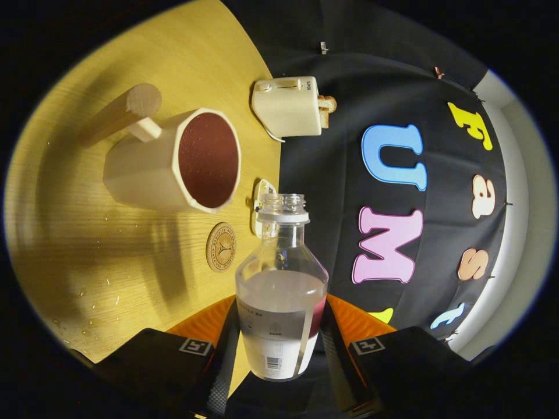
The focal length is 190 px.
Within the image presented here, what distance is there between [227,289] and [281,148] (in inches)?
25.85

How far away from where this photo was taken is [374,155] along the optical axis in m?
0.690

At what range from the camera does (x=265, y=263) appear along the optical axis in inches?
4.15

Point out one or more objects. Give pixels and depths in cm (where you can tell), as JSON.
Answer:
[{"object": "uncapped bottle", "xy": [281, 291], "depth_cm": 9.5}, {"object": "toaster", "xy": [287, 106], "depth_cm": 37.5}, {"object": "bench", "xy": [98, 256]}, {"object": "cup", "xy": [174, 160], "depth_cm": 9.9}, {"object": "coaster", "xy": [221, 247], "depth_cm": 30.0}]

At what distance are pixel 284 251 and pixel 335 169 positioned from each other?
68.8 centimetres

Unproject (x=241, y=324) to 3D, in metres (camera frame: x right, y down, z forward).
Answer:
(-0.026, 0.089, 0.105)

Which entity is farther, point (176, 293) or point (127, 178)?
point (176, 293)

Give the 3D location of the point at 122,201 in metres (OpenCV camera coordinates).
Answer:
(-0.155, -0.011, 0.141)

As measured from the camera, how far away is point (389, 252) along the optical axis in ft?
2.246

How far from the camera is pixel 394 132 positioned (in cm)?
66.5

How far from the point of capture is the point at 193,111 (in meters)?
0.114

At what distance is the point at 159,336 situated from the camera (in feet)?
0.193

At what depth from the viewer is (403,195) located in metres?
0.668

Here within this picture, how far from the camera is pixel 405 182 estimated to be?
664mm

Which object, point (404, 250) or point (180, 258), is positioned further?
point (404, 250)

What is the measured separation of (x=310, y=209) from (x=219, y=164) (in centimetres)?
61.1

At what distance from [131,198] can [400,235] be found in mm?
845

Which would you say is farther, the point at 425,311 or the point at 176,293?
the point at 425,311
